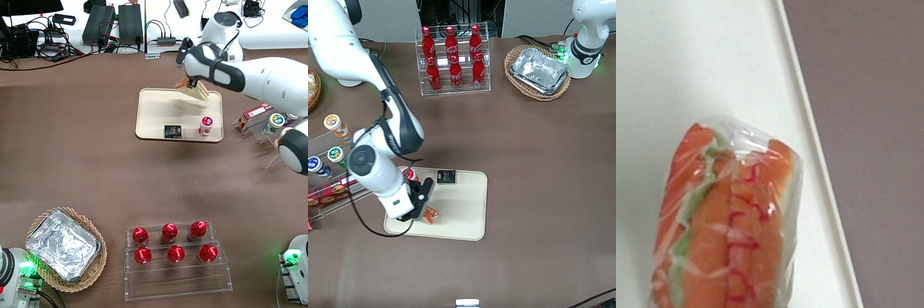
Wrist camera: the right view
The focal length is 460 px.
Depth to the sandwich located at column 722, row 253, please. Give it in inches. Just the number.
4.8
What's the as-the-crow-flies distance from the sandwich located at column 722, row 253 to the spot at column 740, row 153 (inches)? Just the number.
1.6
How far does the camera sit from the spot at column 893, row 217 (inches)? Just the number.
12.1
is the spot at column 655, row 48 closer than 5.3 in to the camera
No.
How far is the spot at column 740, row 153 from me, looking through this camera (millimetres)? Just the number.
151
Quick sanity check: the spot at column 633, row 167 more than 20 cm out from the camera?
Yes.
